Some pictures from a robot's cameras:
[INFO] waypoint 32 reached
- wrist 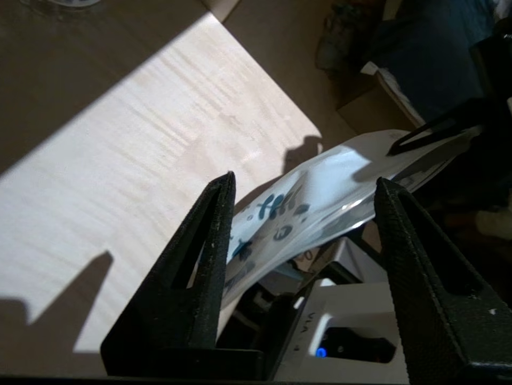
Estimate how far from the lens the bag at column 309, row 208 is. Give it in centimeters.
approximately 22.9 cm
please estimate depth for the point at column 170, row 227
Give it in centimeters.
approximately 28.9 cm
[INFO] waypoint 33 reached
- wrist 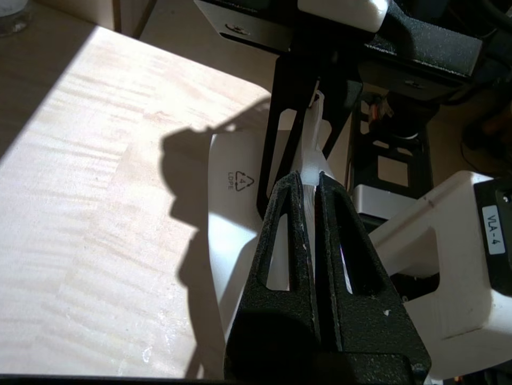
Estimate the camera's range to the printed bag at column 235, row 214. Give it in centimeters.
approximately 16.5 cm
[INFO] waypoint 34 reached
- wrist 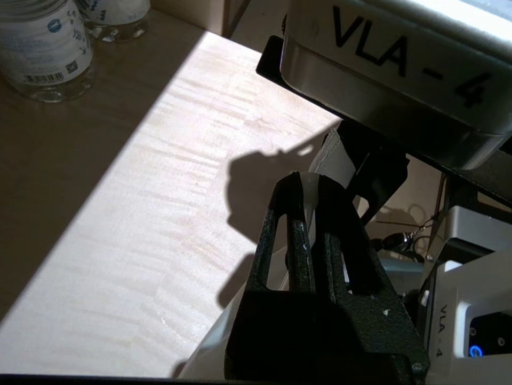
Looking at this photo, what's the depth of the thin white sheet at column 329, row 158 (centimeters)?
approximately 13.1 cm
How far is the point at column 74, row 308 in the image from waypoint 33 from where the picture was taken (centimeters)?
approximately 23.8 cm
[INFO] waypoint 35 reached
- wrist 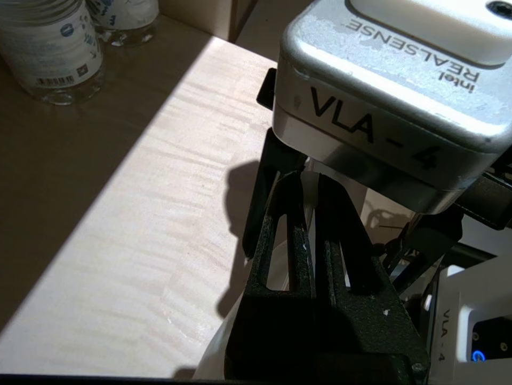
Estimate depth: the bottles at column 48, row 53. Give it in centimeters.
approximately 25.7 cm
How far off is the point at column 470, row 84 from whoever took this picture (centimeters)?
approximately 7.7 cm
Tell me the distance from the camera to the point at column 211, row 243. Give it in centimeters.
approximately 26.5 cm
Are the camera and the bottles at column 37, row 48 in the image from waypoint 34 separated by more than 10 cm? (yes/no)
yes
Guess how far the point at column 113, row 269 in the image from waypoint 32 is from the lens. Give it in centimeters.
approximately 25.8 cm
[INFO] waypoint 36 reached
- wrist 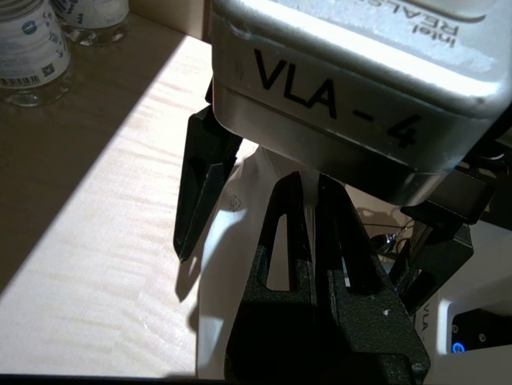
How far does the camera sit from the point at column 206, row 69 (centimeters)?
approximately 34.5 cm
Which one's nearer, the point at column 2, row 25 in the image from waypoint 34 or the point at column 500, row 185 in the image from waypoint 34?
the point at column 500, row 185 in the image from waypoint 34
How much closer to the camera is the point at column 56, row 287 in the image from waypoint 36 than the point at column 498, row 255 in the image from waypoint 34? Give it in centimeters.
10.3 cm
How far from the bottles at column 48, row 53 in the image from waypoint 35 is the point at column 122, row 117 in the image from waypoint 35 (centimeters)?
approximately 6.8 cm
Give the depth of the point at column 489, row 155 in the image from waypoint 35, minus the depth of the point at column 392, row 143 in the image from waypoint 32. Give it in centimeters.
-19.7 cm
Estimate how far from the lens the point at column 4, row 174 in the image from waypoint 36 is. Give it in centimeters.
approximately 26.2 cm
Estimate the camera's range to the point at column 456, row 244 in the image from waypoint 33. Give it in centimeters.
approximately 27.6 cm
